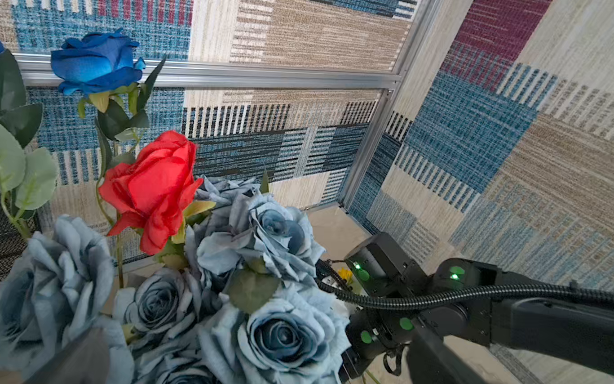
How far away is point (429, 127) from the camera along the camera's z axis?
2.596 feet

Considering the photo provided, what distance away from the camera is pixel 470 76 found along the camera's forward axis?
70.1cm

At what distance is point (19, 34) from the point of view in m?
0.30

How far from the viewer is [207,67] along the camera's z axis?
1.521ft

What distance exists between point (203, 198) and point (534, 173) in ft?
2.20

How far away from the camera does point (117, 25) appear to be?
0.36 metres

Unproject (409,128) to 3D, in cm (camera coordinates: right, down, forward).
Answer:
(26.4, -15.9, 83.2)

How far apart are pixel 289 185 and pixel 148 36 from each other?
0.50 metres

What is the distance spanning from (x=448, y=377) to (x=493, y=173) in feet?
2.38

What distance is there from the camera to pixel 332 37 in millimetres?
611

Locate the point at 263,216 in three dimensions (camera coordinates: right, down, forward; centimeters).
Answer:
(-3.5, 1.7, 22.9)

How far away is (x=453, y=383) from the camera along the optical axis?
83 millimetres

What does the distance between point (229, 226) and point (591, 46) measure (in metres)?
0.67

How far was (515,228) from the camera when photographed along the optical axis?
0.70m

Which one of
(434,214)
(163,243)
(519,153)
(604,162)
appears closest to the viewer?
(163,243)

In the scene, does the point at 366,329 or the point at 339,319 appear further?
the point at 366,329

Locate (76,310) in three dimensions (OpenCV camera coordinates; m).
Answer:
(-0.116, 0.056, 0.140)

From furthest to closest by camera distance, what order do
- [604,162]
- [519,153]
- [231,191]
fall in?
1. [519,153]
2. [604,162]
3. [231,191]

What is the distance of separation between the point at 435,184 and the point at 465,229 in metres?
0.12

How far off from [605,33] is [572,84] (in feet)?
0.26

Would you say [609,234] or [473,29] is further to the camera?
[473,29]

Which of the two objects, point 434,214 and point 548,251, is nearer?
point 548,251

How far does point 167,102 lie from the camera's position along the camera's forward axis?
1.517 feet
